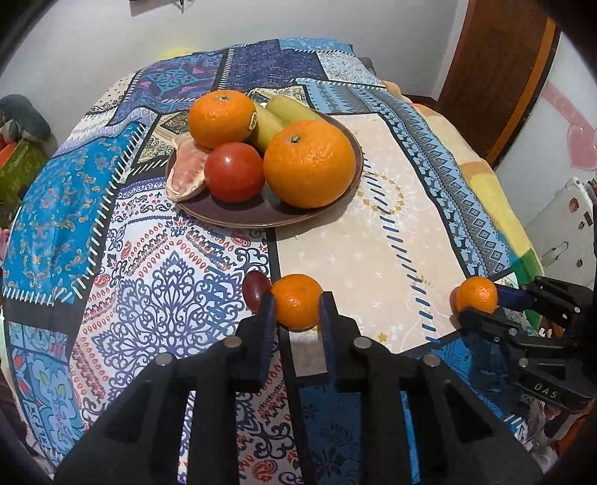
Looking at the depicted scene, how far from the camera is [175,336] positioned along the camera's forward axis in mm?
127

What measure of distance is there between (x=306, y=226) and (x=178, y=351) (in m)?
0.132

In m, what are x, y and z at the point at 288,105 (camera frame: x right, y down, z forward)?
(-0.011, -0.145, 0.215)

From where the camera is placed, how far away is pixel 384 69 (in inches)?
50.09

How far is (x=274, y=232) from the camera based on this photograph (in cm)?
17.7

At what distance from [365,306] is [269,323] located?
7.3 centimetres

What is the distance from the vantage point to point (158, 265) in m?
0.151

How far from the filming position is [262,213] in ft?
0.564

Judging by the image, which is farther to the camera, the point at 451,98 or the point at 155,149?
the point at 451,98

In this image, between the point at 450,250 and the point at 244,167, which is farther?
the point at 450,250

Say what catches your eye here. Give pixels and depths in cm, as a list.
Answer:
- tangerine (296, 302): 12.3 cm

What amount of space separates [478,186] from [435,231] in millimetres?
137

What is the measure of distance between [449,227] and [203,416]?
0.237 m

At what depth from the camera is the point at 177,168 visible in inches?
6.56

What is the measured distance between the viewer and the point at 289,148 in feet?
0.454

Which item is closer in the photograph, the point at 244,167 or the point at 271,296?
the point at 271,296

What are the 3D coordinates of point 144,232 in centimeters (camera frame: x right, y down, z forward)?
(-13.1, -0.6, 16.2)

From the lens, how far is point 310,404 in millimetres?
107
